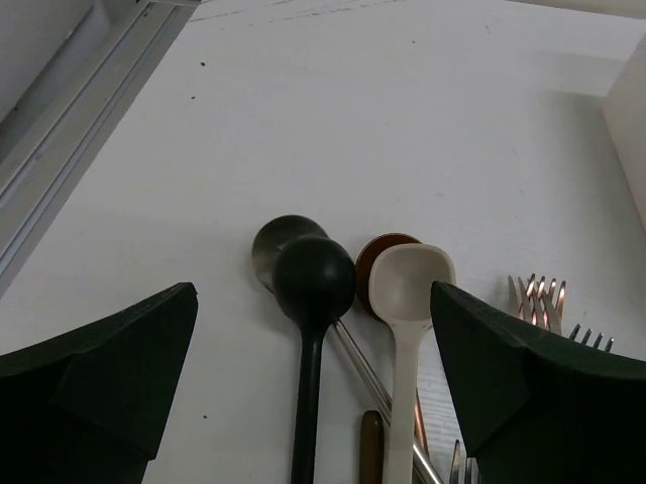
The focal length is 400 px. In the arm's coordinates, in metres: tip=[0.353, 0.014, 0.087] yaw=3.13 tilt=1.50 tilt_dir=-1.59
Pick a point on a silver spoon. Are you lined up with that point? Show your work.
Silver spoon: pixel (284, 229)
Where the gripper would land if it went straight down: (308, 347)
Error right in the image: about -0.016 m
Error up in the image: about 0.067 m
Image right, in the arm's axes = (cos(yaw), sin(yaw)) = (cos(3.13), sin(3.13)) = (-1.000, 0.012)
Image up, in the arm's axes = (-sin(yaw), cos(yaw)) = (-0.012, -1.000)
Move = error right * image right + error up * image up = -0.016 * (-1.000, 0.012) + 0.067 * (-0.012, -1.000) = (0.015, -0.067) m
New position = tip + move = (0.353, 0.014) + (0.015, -0.067) = (0.368, -0.053) m
Distance to move = sqrt(0.015^2 + (-0.067)^2) = 0.069 m
Lined up (within 0.02 m)? 0.069 >= 0.02, so no
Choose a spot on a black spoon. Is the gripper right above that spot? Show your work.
Black spoon: pixel (313, 281)
Where the gripper would land if it went straight down: (308, 347)
Error right in the image: about 0.002 m
Error up in the image: about 0.027 m
Image right, in the arm's axes = (cos(yaw), sin(yaw)) = (cos(3.13), sin(3.13)) = (-1.000, 0.012)
Image up, in the arm's axes = (-sin(yaw), cos(yaw)) = (-0.012, -1.000)
Move = error right * image right + error up * image up = 0.002 * (-1.000, 0.012) + 0.027 * (-0.012, -1.000) = (-0.002, -0.027) m
New position = tip + move = (0.353, 0.014) + (-0.002, -0.027) = (0.351, -0.013) m
Distance to move = sqrt((-0.002)^2 + (-0.027)^2) = 0.027 m
Lined up (within 0.02 m)? 0.027 >= 0.02, so no
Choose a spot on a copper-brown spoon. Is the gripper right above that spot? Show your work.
Copper-brown spoon: pixel (387, 241)
Where the gripper would land if it went straight down: (308, 347)
Error right in the image: about 0.044 m
Error up in the image: about 0.061 m
Image right, in the arm's axes = (cos(yaw), sin(yaw)) = (cos(3.13), sin(3.13)) = (-1.000, 0.012)
Image up, in the arm's axes = (-sin(yaw), cos(yaw)) = (-0.012, -1.000)
Move = error right * image right + error up * image up = 0.044 * (-1.000, 0.012) + 0.061 * (-0.012, -1.000) = (-0.045, -0.060) m
New position = tip + move = (0.353, 0.014) + (-0.045, -0.060) = (0.308, -0.046) m
Distance to move = sqrt((-0.045)^2 + (-0.060)^2) = 0.075 m
Lined up (within 0.02 m)? 0.075 >= 0.02, so no
